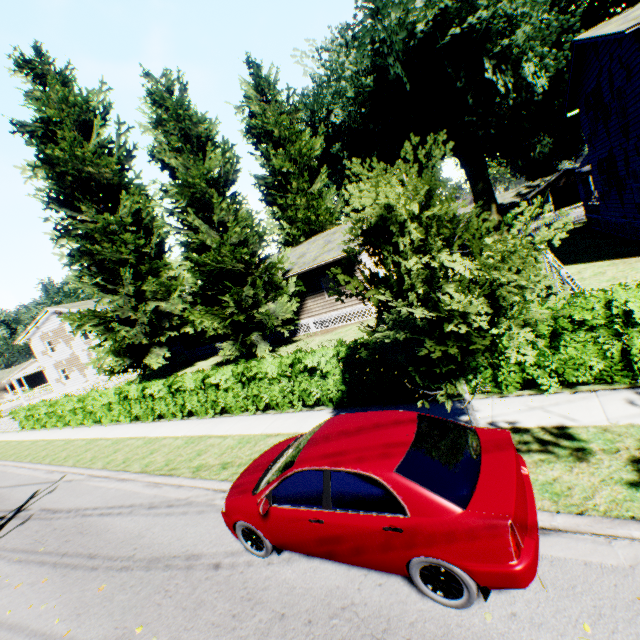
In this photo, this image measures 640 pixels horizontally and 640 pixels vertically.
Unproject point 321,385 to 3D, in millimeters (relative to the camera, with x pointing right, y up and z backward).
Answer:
(44, -1930, -9430)

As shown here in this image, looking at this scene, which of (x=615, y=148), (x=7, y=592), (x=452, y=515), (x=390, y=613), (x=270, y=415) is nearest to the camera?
(x=452, y=515)

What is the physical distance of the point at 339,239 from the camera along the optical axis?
21.8m

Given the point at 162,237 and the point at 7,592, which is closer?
the point at 7,592

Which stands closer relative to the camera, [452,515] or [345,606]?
[452,515]

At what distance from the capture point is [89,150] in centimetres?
2312

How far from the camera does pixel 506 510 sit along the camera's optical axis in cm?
326

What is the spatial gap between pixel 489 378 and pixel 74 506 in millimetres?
11964

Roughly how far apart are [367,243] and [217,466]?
714 centimetres

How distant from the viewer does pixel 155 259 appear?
2675 centimetres

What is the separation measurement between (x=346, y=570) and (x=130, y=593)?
12.8 feet

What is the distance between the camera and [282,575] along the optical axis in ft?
15.6

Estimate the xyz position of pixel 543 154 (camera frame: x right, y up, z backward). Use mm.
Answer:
(38916, 28817, -55719)

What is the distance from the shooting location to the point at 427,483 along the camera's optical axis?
3652 mm

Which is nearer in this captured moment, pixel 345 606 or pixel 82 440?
pixel 345 606

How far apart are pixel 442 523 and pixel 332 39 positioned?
4114cm

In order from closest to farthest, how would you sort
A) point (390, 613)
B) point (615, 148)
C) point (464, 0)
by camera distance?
point (390, 613), point (615, 148), point (464, 0)

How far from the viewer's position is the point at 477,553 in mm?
3262

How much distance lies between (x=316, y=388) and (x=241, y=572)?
563 centimetres

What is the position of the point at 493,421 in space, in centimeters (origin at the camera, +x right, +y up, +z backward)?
(343, -201, -633)

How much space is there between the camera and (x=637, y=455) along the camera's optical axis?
4.51 m

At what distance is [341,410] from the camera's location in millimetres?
9148

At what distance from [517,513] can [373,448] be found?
1.65m
